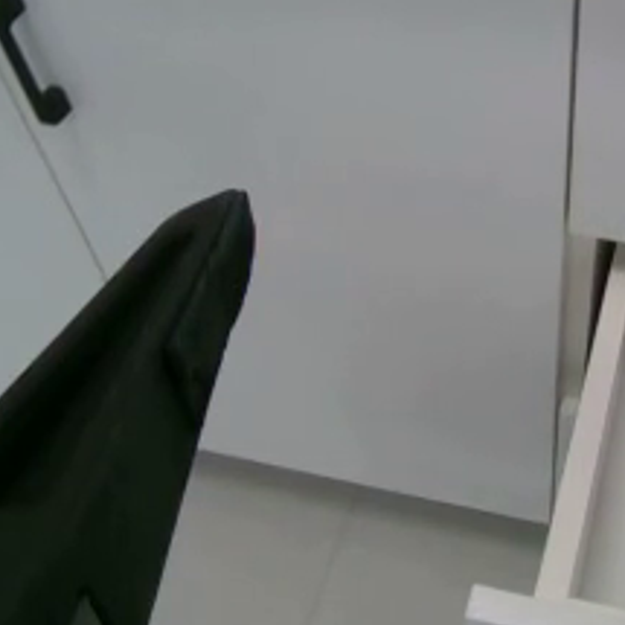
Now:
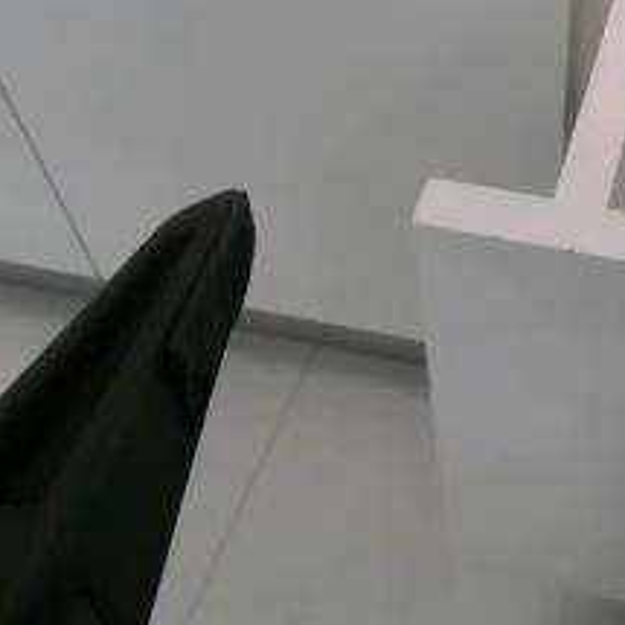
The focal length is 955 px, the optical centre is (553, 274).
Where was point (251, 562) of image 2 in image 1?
out of view
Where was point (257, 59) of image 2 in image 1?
[328, 335]
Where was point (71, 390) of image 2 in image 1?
on the gripper
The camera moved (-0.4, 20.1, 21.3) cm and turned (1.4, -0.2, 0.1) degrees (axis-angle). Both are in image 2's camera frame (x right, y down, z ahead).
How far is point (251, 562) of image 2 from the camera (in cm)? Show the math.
Match in image 1: out of view, so can't triangulate
Depth ≈ 74.1 cm
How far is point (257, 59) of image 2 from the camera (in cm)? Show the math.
Match in image 1: (328, 335)
Lens distortion: small
With the camera's turn undone = (328, 335) rotated by (-1.4, 0.2, -0.1) degrees = (331, 359)
Disparity in y = 359 - 59 = 300 px
Pixels from centre = 359 - 274 = 85 px
Depth = (focal length × move down - pixels from centre × move ahead) / disparity = (955 × 20.1 - 85 × 21.3) / 300 = (19195.5 - 1810.5) / 300 = 17385 / 300 = 58.0 cm
